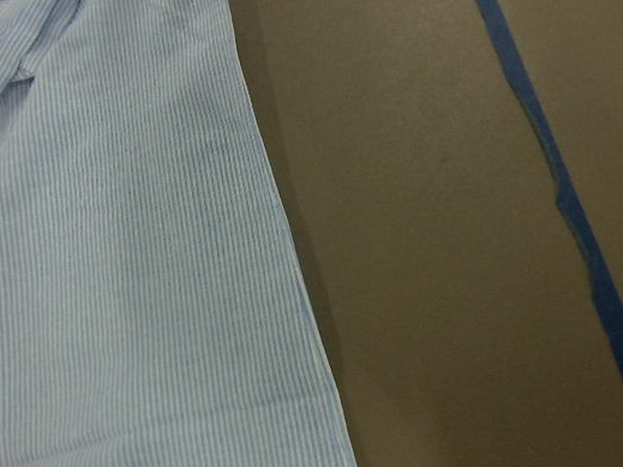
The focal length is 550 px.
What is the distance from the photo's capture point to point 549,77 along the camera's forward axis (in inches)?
9.74

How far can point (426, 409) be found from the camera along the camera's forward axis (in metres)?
0.219

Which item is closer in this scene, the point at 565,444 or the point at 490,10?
the point at 565,444

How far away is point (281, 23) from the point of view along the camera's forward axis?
0.293 metres

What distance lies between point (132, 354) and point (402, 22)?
0.206m

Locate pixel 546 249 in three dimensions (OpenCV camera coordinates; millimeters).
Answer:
(97, 6, 226)

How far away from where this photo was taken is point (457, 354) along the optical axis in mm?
222

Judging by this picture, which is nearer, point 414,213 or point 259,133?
point 414,213

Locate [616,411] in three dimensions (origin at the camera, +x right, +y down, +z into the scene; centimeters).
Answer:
(11.2, 6.5, 20.3)

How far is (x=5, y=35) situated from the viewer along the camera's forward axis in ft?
1.038

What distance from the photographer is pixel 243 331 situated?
0.803 ft

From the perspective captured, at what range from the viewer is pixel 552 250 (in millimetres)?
225

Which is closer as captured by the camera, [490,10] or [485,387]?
[485,387]

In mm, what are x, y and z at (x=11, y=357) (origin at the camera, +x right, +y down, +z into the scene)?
(-141, 58, 267)

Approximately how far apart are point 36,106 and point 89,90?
0.028 meters

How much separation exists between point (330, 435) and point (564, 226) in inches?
5.01

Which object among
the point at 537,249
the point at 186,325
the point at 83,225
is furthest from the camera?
the point at 83,225

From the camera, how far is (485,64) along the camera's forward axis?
0.257 meters

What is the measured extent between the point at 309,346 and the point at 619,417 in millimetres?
119

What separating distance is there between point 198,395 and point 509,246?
14.5 cm

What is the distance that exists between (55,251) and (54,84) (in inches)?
3.78

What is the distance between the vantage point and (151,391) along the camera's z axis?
24.5 cm

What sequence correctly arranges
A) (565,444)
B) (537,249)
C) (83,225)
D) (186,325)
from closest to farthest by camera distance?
1. (565,444)
2. (537,249)
3. (186,325)
4. (83,225)
